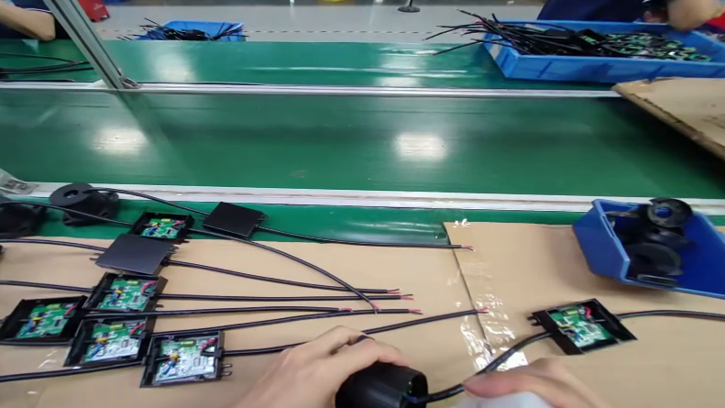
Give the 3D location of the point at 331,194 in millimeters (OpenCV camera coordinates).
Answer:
(-51, -20, 453)

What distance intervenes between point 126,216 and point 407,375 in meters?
0.435

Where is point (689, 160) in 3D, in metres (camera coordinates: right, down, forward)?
(0.600, -0.108, 0.663)

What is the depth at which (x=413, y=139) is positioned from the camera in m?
0.590

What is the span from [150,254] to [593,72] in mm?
1080

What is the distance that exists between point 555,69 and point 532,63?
0.065 metres

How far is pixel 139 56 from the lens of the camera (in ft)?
10.748

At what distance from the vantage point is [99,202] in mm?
348

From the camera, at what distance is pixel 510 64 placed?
0.793 meters

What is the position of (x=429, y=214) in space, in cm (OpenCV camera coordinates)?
(9.3, 2.0, 45.0)

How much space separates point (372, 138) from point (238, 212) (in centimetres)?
32.1

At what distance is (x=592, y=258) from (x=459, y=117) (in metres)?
0.414

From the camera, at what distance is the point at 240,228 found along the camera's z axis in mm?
366

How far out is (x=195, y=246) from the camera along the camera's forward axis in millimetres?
351

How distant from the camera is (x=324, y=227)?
400 millimetres

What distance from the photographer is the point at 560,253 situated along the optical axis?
43.7cm

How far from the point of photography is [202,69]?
335.3 cm

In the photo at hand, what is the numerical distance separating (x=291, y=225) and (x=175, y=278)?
6.60 inches
